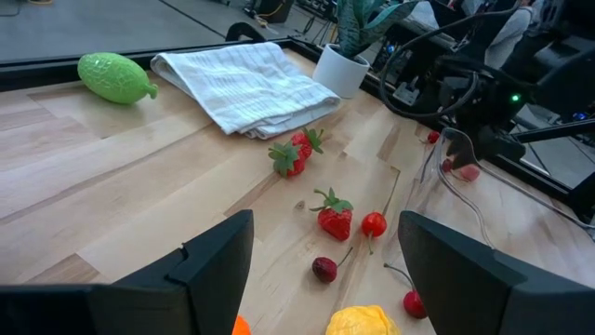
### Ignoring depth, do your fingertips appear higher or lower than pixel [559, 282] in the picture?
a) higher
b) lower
a

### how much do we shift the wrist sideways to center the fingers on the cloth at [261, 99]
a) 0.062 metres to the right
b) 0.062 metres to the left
b

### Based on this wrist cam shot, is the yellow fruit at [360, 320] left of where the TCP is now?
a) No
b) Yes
a

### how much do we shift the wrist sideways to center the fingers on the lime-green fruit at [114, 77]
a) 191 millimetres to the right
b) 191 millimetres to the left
b

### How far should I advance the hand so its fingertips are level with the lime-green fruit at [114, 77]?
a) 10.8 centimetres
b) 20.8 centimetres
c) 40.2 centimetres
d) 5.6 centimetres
b

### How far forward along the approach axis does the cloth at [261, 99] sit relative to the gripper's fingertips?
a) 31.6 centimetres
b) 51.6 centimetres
a

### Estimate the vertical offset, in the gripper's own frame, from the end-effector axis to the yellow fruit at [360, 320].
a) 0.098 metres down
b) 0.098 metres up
a

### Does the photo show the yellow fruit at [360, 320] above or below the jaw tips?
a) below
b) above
a

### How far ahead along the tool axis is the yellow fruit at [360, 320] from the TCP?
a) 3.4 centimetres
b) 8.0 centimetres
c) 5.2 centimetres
c

